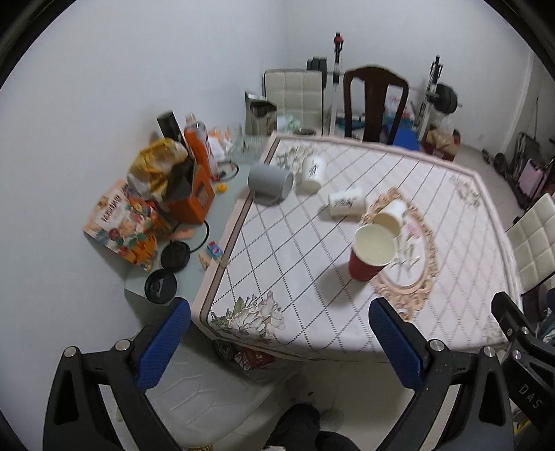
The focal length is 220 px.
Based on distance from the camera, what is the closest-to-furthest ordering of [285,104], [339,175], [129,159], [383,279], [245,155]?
1. [383,279]
2. [129,159]
3. [339,175]
4. [245,155]
5. [285,104]

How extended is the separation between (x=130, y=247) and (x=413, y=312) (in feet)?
2.26

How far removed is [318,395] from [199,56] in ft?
5.24

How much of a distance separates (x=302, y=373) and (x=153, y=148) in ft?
3.67

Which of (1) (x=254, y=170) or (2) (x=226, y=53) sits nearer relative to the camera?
(1) (x=254, y=170)

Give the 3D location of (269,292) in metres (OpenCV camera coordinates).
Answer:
(-0.018, 0.144, 0.456)

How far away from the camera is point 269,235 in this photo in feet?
1.79

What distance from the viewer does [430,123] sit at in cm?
174.8

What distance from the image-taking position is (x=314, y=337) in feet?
1.27

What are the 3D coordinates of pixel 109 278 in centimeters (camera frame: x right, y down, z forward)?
(-46.3, 14.0, 45.6)

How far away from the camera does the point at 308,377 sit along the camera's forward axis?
2.878ft

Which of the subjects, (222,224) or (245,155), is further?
(245,155)

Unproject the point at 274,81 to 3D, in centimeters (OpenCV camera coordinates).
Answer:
(-2.0, -100.3, 128.4)

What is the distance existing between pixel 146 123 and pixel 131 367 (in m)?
0.67

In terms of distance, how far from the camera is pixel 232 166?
73.8cm

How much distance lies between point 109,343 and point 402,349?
71.6cm

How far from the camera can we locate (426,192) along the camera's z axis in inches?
23.29

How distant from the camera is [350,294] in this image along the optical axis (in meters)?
0.43

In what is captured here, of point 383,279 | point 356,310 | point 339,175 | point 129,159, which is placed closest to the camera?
point 356,310

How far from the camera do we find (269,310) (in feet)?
1.42

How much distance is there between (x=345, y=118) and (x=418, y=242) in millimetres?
1051

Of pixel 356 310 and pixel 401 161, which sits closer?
pixel 356 310

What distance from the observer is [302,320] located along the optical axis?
0.41m
